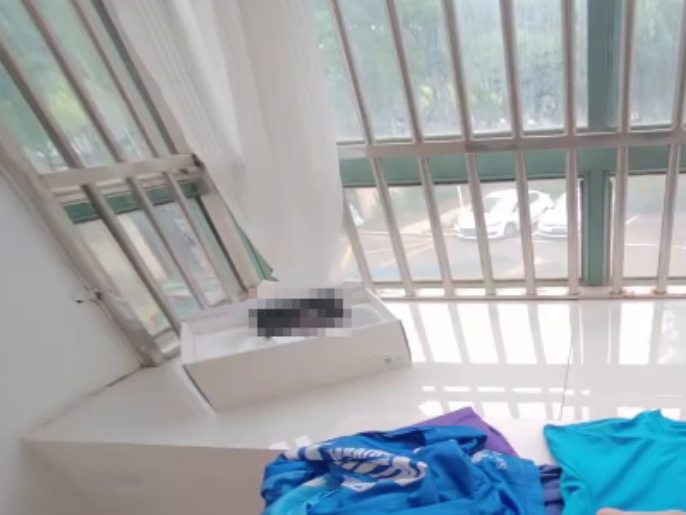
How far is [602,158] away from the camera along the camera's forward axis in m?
1.092

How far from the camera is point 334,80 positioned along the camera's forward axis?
118.8 centimetres

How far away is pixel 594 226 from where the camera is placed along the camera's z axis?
1138 millimetres

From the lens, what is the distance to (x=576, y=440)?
0.512m

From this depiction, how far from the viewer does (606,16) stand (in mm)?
1003

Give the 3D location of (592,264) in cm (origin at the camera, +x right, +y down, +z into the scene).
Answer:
(54.8, -0.6, 116.6)

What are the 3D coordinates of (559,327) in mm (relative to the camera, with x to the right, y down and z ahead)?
(511, 199, 1245)

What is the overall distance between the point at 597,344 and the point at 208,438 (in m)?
0.906

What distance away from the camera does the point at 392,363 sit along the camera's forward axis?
99.0 cm

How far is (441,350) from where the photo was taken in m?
1.436

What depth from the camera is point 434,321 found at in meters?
1.395

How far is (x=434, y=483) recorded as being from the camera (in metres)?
0.440

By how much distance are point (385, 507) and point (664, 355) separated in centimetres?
104.7

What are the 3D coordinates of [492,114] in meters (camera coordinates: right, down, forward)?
(0.292, -0.357, 1.144)
